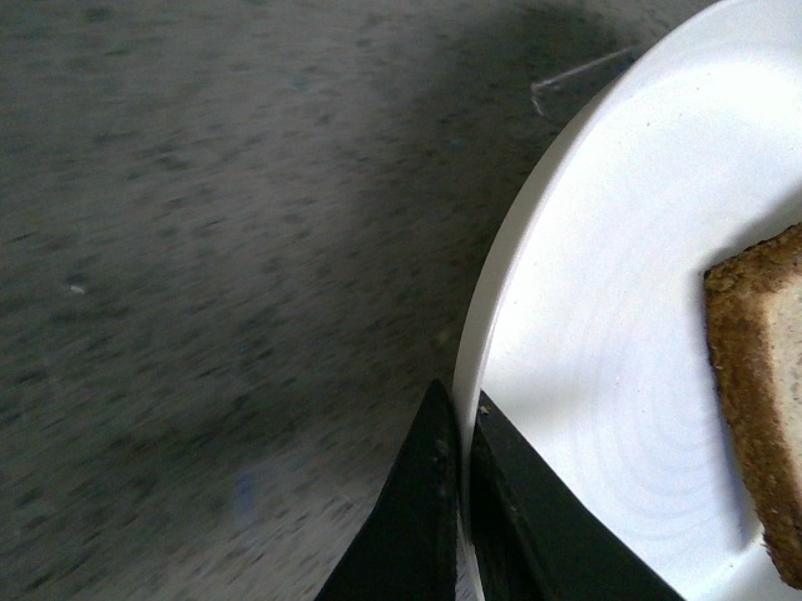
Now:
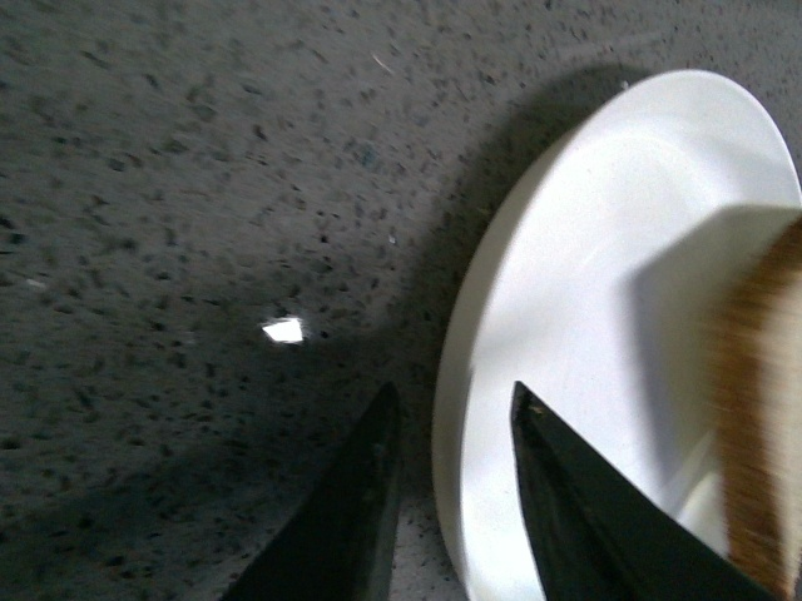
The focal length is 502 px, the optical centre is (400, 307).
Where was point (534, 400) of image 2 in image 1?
on the gripper
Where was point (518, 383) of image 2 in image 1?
on the gripper
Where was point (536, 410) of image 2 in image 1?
on the gripper
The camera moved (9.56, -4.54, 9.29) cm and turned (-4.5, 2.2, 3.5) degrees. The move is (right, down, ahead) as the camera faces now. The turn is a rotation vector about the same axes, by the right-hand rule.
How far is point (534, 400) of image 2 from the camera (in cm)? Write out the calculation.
In image 1: it moves with the camera, so can't triangulate
Estimated depth ≈ 9.2 cm
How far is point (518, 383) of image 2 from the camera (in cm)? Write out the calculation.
In image 1: it moves with the camera, so can't triangulate
Estimated depth ≈ 10.0 cm
